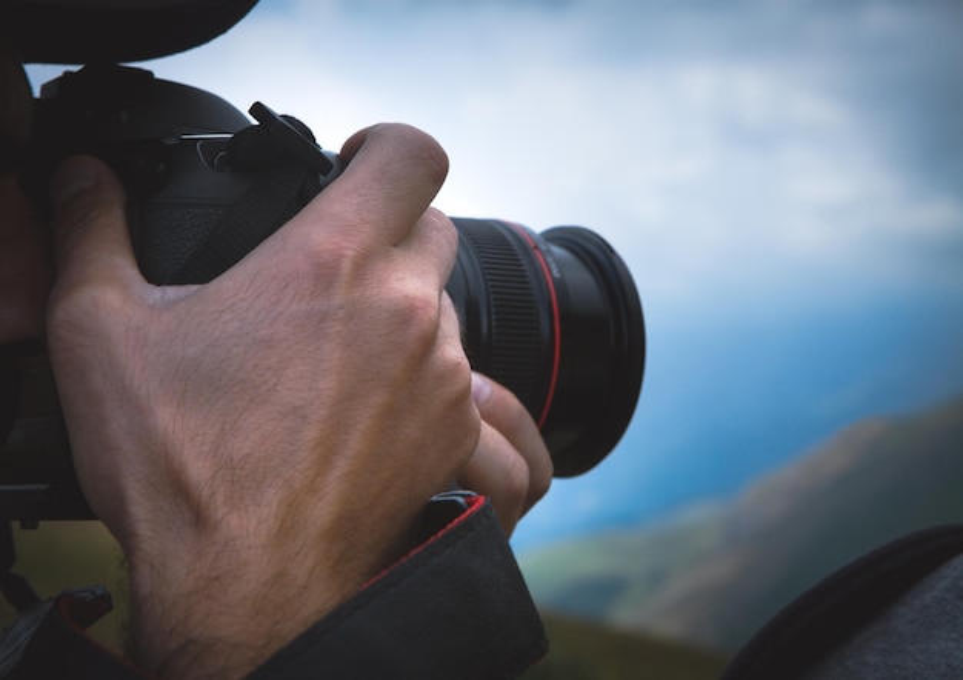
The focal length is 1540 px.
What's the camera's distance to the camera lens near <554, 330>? 492 mm
